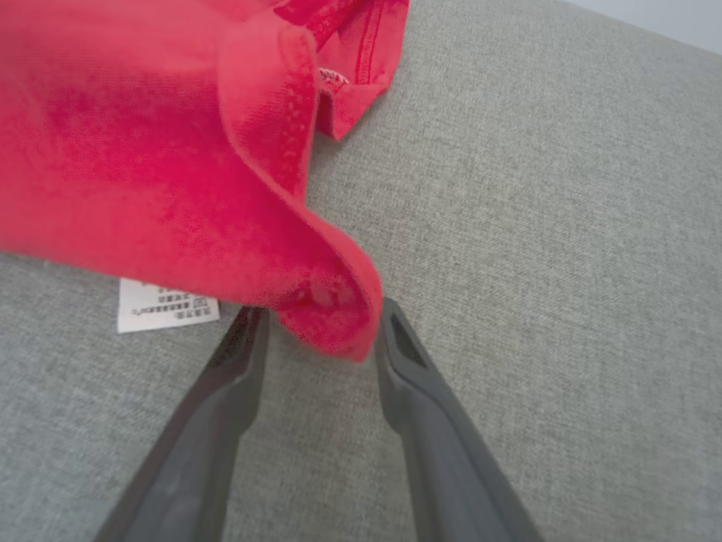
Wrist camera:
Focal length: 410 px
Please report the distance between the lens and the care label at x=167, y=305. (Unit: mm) 103mm.
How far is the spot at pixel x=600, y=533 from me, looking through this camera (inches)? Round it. 4in.
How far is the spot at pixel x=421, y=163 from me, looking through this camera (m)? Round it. 0.14m.
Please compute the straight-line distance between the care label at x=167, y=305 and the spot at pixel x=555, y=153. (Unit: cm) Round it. 15cm.
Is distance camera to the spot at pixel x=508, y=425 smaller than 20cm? Yes.
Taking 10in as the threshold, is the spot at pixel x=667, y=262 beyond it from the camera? No.
